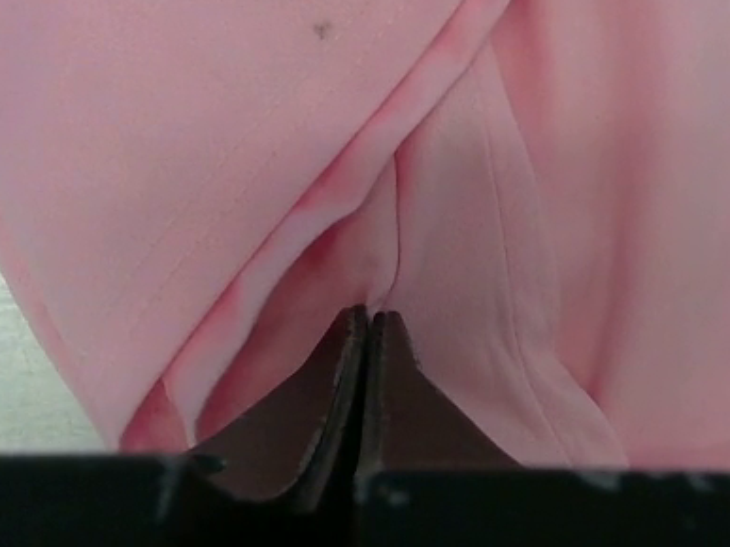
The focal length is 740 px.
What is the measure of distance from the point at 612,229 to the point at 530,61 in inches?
1.72

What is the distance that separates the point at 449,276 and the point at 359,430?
0.07 meters

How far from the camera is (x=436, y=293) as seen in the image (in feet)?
0.54

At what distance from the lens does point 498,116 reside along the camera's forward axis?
6.53 inches

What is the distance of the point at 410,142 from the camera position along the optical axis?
162mm

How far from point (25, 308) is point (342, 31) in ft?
0.29

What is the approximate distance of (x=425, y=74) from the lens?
16.1cm

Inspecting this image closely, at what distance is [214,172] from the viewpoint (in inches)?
6.29

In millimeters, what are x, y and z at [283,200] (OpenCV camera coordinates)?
(-17, -15, 157)

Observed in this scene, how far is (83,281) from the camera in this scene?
0.16 metres

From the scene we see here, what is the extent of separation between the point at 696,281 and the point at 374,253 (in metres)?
0.08

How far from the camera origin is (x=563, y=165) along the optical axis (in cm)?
16.9

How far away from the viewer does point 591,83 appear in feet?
0.55

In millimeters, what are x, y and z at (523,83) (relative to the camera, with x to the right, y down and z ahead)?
(37, -44, 168)

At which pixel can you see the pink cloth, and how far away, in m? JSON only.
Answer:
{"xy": [425, 155], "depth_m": 0.162}
